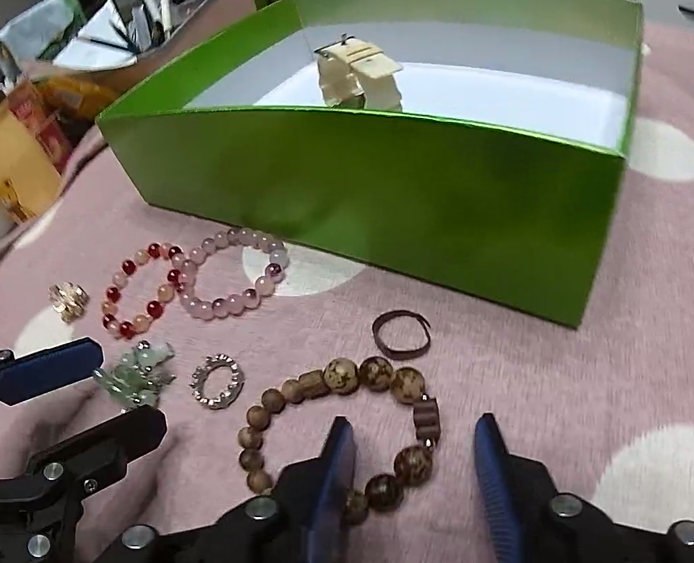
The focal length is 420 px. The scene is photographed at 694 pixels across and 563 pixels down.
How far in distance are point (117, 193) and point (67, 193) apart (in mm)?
108

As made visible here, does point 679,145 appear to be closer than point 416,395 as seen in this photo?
No

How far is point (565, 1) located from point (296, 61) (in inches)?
9.04

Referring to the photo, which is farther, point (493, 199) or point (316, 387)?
point (316, 387)

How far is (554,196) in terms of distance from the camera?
0.325 feet

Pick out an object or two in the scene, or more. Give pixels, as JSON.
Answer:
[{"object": "brown wooden bead bracelet", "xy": [340, 374]}]

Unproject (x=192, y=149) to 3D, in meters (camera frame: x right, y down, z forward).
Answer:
(-0.073, -0.062, 0.182)

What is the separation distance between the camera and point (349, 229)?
0.542 ft

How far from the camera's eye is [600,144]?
0.194 metres

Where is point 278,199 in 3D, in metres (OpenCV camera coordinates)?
(-0.029, -0.035, 0.176)

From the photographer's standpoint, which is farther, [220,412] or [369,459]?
[220,412]

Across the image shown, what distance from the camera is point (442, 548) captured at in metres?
0.103

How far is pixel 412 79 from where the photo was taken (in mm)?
285

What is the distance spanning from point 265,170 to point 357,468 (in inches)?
4.57

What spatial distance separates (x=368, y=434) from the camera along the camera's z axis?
0.132 m

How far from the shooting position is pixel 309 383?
14.3 centimetres

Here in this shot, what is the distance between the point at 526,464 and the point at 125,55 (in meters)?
0.510

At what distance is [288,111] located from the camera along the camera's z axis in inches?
5.10
